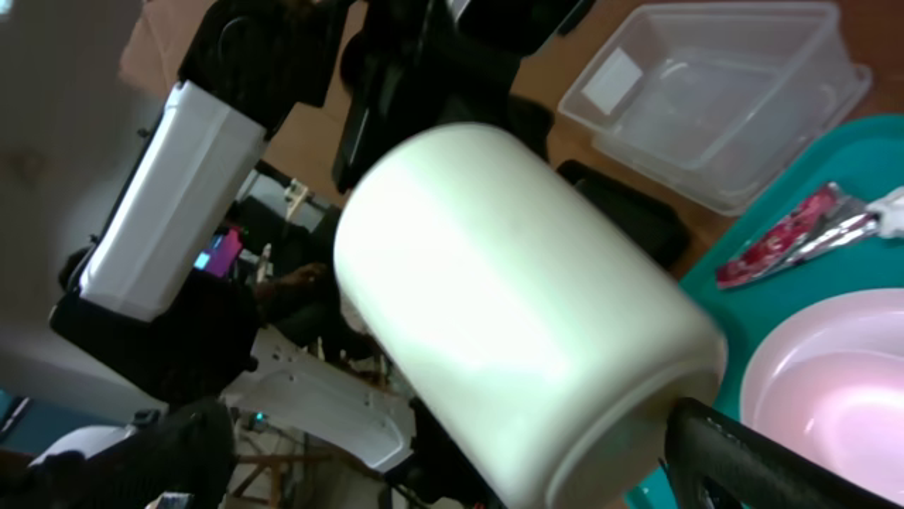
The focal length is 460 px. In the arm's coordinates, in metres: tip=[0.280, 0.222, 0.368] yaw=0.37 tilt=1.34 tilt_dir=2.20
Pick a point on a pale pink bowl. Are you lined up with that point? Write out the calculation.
Pale pink bowl: pixel (824, 376)
Where the gripper would land, going straight down: (461, 426)
Offset right in the picture: about 0.035 m
Offset up in the picture: about 0.146 m
Picture right, in the arm's axes = (cos(yaw), sin(yaw)) = (cos(0.37), sin(0.37)) = (0.932, 0.362)
Picture up, in the arm's axes = (-sin(yaw), cos(yaw)) = (-0.362, 0.932)
Move = offset right * picture right + offset up * picture up = 0.035 * (0.932, 0.362) + 0.146 * (-0.362, 0.932) = (-0.020, 0.149) m
Goal = tip + move = (0.280, 0.222) + (-0.020, 0.149) = (0.260, 0.371) m
Distance to move = sqrt((-0.020)^2 + 0.149^2) = 0.150 m
Lined up (within 0.02 m)? 0.150 >= 0.02, so no
